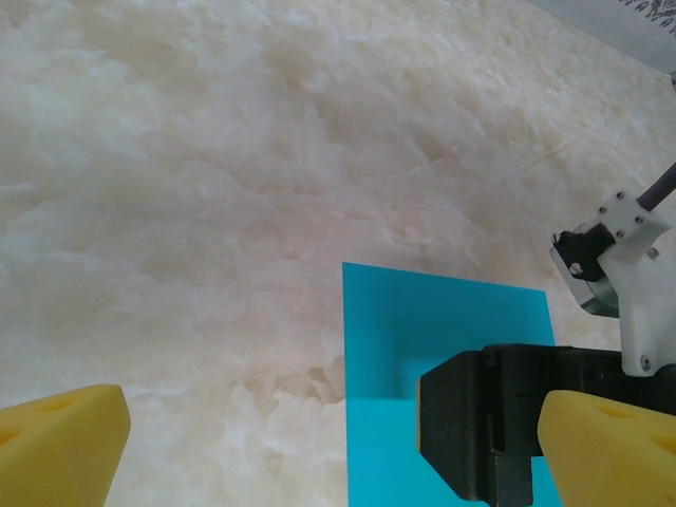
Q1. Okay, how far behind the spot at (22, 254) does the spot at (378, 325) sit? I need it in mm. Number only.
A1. 73

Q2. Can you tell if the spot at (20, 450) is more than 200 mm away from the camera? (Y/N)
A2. N

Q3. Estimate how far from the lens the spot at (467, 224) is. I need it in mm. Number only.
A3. 325

